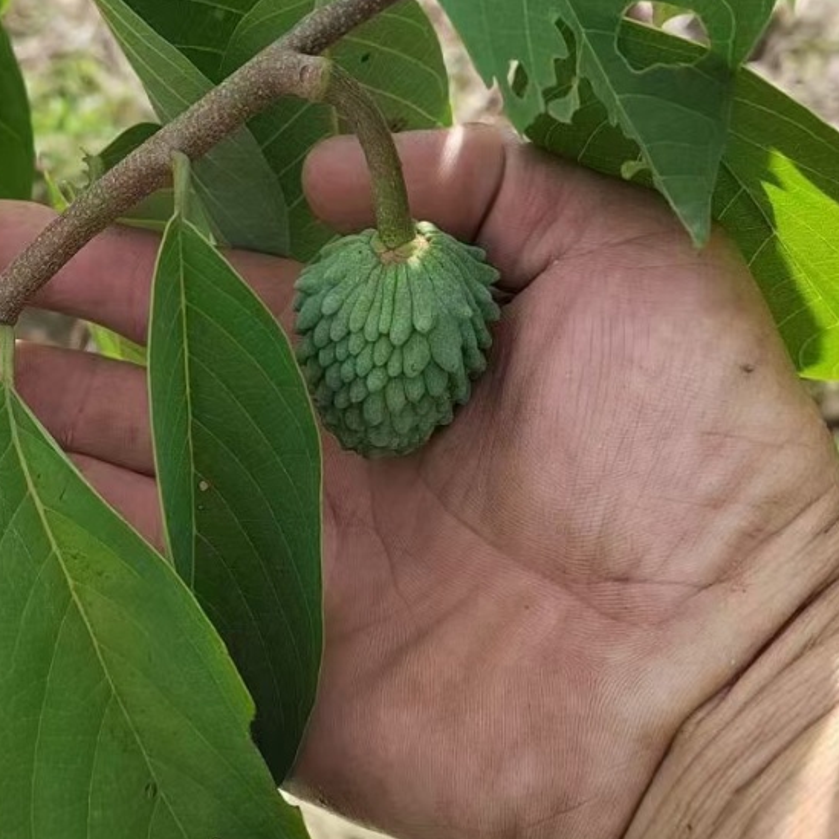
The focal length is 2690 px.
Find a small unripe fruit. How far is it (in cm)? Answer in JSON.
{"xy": [395, 336], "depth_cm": 46.0}
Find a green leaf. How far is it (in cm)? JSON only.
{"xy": [109, 731], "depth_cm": 42.4}
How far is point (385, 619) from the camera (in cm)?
53.5
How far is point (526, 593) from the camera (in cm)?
51.8
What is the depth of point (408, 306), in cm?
46.0
